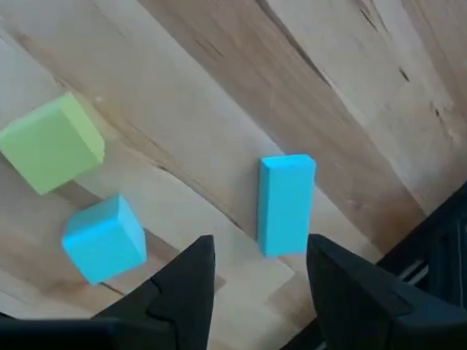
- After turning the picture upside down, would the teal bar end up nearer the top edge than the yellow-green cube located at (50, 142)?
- Yes.
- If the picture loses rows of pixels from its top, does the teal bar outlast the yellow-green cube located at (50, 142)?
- Yes.
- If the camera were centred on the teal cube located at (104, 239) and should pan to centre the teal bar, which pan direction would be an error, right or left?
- Left.
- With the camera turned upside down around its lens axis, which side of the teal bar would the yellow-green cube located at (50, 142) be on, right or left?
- Right.
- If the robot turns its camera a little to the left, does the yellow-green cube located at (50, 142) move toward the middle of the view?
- Yes.
